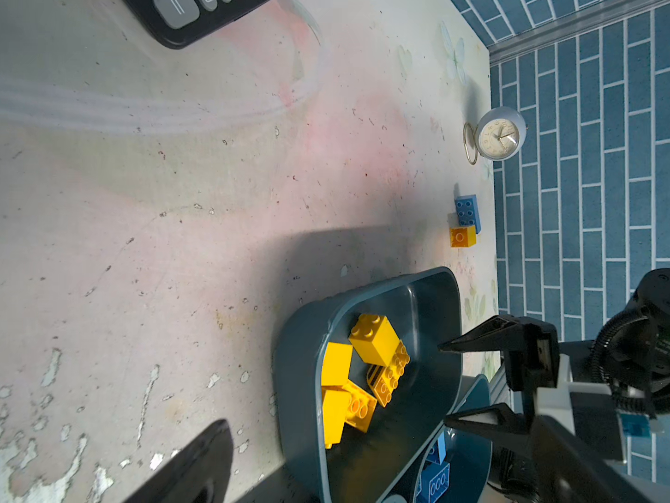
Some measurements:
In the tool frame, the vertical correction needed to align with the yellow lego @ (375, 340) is 5 inches down.
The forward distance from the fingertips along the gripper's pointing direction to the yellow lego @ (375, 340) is 7 inches.
